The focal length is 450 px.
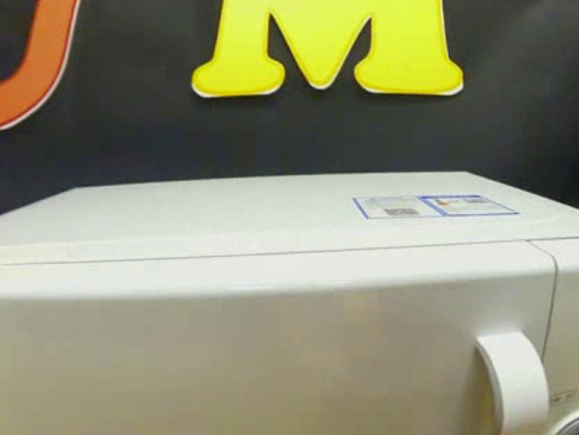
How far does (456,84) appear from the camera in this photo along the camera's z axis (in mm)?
520

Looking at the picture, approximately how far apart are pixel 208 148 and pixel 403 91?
24.7 cm

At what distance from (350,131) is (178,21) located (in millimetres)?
269

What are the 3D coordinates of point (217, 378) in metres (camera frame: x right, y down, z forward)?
(-0.027, 0.061, 0.143)

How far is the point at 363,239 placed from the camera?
0.551ft

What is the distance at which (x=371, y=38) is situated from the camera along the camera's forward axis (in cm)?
50.9

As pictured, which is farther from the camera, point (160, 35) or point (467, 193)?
point (160, 35)

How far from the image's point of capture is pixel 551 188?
528 millimetres

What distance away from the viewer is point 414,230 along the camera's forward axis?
0.181m

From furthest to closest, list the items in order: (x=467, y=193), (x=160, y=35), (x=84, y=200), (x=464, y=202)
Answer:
(x=160, y=35) → (x=84, y=200) → (x=467, y=193) → (x=464, y=202)

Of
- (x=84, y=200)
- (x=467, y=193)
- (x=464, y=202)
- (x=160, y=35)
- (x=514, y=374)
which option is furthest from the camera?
(x=160, y=35)

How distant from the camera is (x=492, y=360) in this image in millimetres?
133

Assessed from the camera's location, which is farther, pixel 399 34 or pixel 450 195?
pixel 399 34

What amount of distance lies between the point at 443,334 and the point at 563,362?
0.204 ft

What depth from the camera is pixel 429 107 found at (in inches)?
20.59

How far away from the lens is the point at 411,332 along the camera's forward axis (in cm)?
14.1

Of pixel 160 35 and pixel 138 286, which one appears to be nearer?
pixel 138 286

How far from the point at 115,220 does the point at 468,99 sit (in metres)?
0.467

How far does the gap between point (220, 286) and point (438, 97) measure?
47.9cm

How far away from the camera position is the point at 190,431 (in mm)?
149

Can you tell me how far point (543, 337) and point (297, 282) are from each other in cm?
10.0

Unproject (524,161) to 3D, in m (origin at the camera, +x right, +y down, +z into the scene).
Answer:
(0.305, -0.090, 0.524)

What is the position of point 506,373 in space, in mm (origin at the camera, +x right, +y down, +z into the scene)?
(71, 60, 127)
